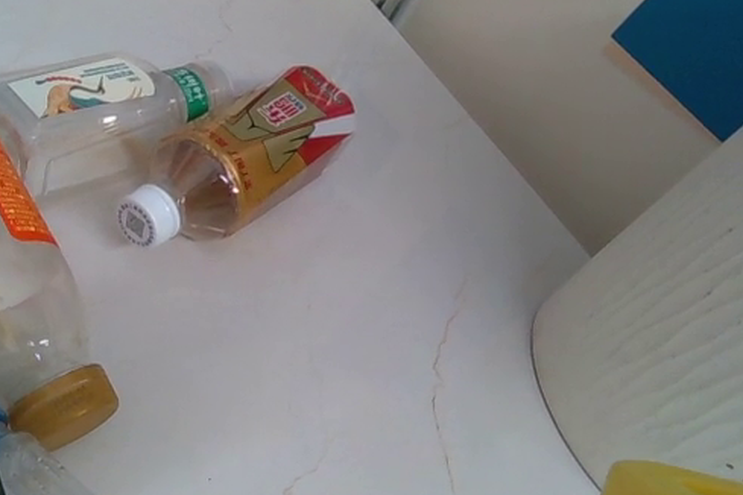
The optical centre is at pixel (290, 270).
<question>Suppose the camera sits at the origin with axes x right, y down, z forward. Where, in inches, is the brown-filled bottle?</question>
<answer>(-1.0, -2.4, 12.6)</answer>
